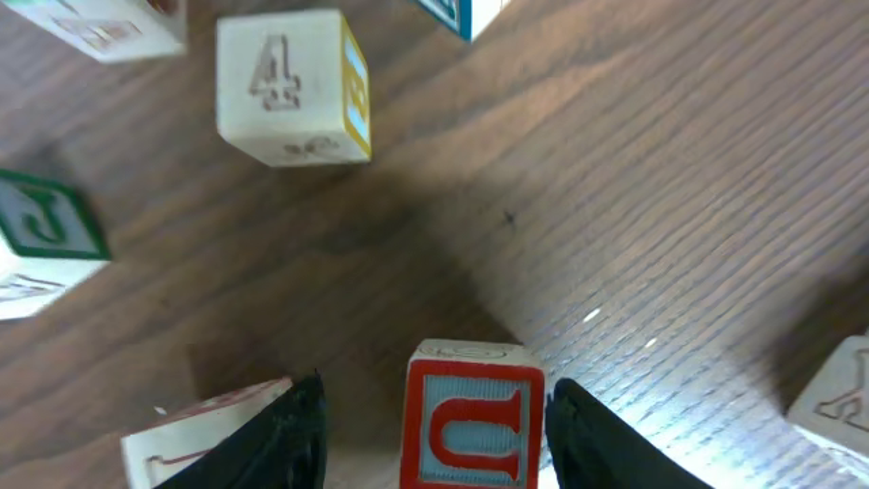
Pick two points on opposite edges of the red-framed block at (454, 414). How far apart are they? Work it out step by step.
Actual span ≈ 2.7 cm
Endpoints: (405, 413), (543, 417)
Span in pixels = √((543 − 405)² + (417 − 413)²) = 138 px
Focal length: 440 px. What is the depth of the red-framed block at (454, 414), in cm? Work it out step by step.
Depth = focal length × actual span / span in pixels = 440 × 2.7 / 138 = 8.6 cm
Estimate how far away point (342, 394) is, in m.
0.125
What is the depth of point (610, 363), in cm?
12.1
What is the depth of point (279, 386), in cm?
11.7
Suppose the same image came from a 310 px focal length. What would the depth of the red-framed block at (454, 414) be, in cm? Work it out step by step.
Depth = focal length × actual span / span in pixels = 310 × 2.7 / 138 = 6.1 cm
